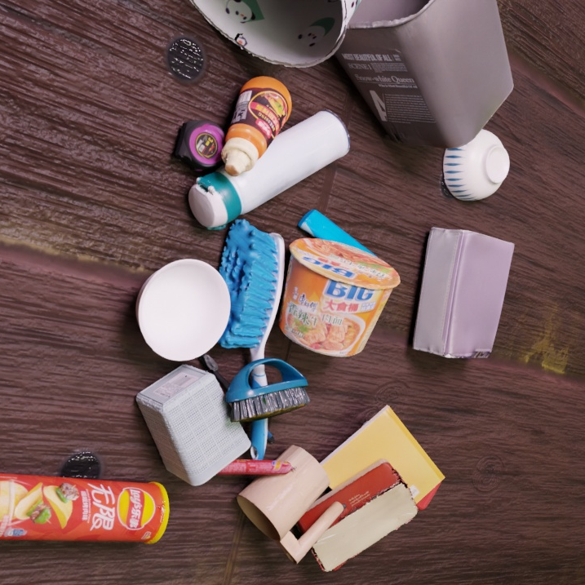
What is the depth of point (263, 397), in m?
0.899
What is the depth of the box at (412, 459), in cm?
120.1
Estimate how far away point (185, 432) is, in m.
0.866
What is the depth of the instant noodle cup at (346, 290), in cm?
98.6
